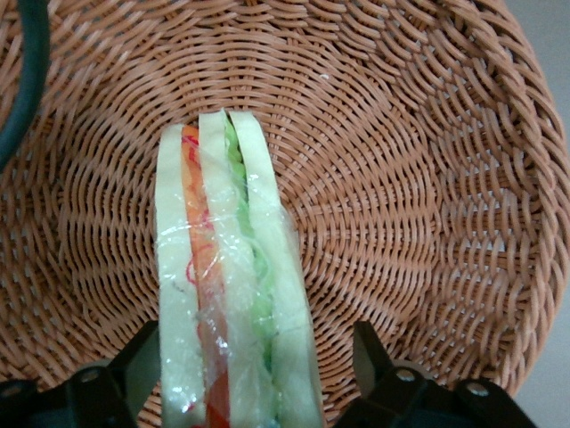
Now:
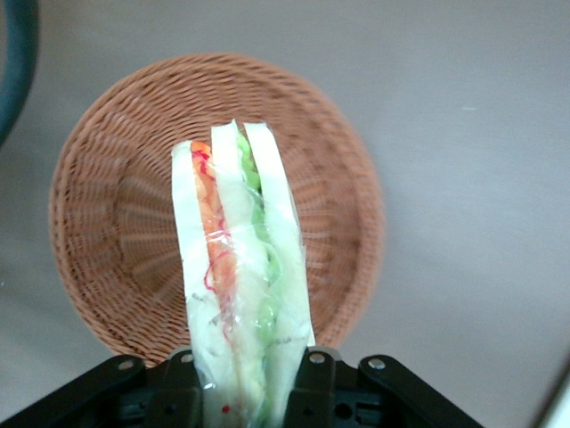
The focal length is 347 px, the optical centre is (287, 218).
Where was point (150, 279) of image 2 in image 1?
[99, 297]
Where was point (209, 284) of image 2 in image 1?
moved
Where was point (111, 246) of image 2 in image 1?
[40, 225]
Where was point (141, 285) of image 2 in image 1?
[81, 303]
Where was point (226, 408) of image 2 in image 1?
moved
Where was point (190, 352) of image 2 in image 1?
on the gripper
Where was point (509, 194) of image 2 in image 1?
out of view
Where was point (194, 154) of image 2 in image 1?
moved
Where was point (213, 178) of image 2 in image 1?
moved
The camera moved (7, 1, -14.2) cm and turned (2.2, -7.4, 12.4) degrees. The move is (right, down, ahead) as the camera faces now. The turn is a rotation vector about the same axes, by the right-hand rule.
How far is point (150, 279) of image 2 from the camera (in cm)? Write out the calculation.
Match in image 1: (99, 297)
Lens distortion: small
With the camera's turn undone = (99, 297) rotated by (-2.2, 7.4, -12.4) degrees = (173, 339)
Shift in y = 339 - 279 = 60 px
Pixels from centre = 339 - 218 = 121 px
Depth = (focal length * move down - pixels from centre * move ahead) / shift = (347 * 1 - 121 * (-14.2)) / 60 = (347 - (-1718.2)) / 60 = 2065.2 / 60 = 34.4 cm
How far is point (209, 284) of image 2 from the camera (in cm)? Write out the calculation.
Match in image 1: it moved, so can't triangulate
Estimated depth: about 11.6 cm
